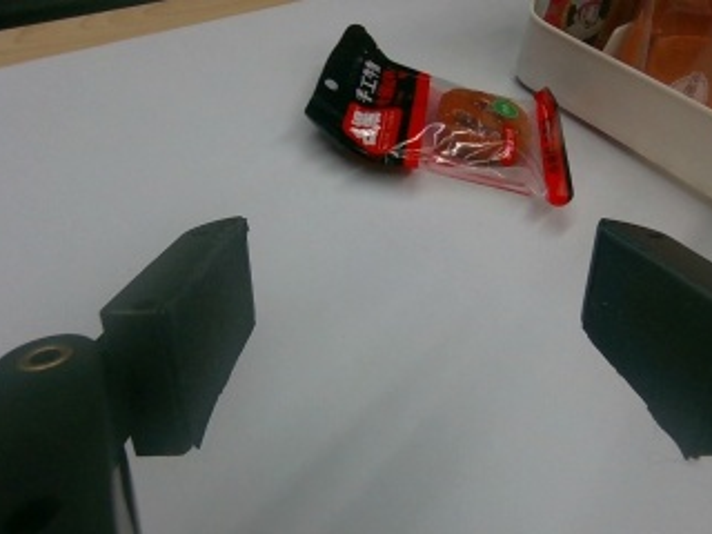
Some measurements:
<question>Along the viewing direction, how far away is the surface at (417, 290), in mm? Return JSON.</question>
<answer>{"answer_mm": 222}</answer>
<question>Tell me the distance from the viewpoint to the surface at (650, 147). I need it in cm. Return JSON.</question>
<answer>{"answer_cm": 30.0}</answer>
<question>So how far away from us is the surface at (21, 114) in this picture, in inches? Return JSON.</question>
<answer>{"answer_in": 10.2}</answer>
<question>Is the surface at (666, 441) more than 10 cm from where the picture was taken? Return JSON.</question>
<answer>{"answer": true}</answer>
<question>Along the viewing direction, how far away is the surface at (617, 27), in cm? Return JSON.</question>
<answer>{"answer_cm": 31.5}</answer>
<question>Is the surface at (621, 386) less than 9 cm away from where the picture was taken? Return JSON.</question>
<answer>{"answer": false}</answer>
